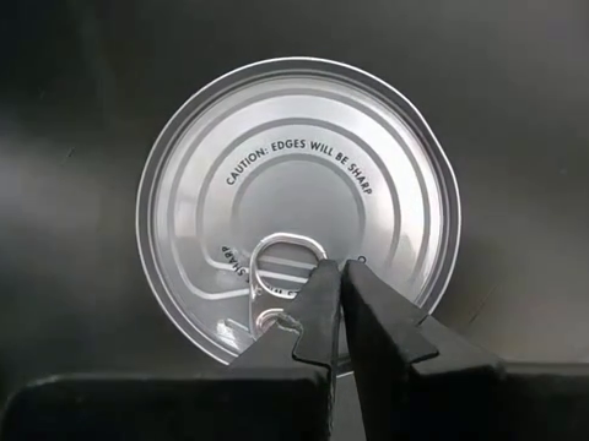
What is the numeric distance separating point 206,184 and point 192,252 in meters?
0.02

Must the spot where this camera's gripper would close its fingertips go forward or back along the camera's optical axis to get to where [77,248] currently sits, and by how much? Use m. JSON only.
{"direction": "forward", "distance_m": 0.022}

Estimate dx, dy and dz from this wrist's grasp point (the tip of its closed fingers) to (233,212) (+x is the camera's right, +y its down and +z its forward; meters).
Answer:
(-0.032, -0.020, 0.008)

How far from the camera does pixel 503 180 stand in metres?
0.12

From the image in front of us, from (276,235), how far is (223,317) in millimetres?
28

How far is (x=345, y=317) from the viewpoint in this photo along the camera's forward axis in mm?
99

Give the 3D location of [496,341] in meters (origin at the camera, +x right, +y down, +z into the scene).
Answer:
(0.065, 0.039, 0.126)

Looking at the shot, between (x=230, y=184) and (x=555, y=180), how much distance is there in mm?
100

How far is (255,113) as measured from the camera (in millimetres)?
116

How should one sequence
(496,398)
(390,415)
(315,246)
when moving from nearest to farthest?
(496,398) → (390,415) → (315,246)

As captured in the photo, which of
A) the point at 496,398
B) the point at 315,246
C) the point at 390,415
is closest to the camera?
the point at 496,398

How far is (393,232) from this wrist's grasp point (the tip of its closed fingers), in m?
0.02

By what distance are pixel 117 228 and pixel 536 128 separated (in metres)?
0.14

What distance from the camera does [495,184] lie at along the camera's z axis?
12.2cm

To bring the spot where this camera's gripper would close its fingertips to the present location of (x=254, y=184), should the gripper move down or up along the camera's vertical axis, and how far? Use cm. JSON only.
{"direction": "up", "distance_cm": 2.8}

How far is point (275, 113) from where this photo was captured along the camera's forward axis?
0.12 m

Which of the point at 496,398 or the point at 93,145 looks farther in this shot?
the point at 93,145

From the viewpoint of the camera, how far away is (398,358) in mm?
63

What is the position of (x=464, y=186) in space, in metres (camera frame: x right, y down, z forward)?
(0.053, -0.011, 0.122)

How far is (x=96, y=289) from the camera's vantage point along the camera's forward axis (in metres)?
0.13

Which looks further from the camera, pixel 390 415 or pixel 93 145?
pixel 93 145

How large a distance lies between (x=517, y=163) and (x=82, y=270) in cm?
14.2

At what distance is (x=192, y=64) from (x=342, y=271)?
78 mm

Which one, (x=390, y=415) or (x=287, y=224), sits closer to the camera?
(x=390, y=415)

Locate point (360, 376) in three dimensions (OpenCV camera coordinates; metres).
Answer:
(0.015, 0.035, 0.089)

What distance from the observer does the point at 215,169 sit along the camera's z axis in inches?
4.57

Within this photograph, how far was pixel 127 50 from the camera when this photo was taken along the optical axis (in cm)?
12.5
